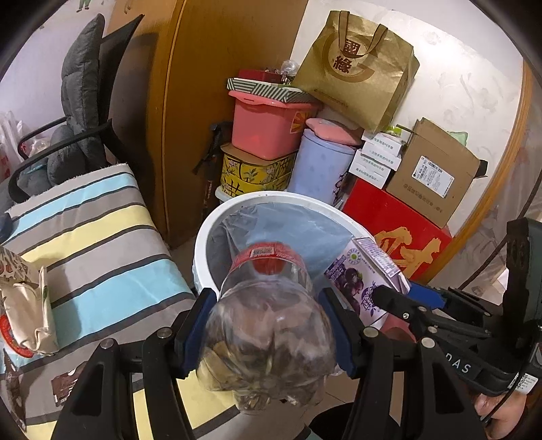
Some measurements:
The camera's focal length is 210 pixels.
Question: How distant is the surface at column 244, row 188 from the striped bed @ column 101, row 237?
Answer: approximately 0.553 meters

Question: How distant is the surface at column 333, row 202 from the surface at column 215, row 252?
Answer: approximately 0.560 meters

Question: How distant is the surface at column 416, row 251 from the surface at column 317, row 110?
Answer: approximately 0.627 meters

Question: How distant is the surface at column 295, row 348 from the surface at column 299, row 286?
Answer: approximately 0.039 meters

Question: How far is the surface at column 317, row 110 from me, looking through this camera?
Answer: approximately 0.671 meters

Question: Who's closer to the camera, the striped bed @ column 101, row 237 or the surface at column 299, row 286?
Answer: the surface at column 299, row 286

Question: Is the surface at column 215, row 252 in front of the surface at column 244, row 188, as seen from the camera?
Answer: yes

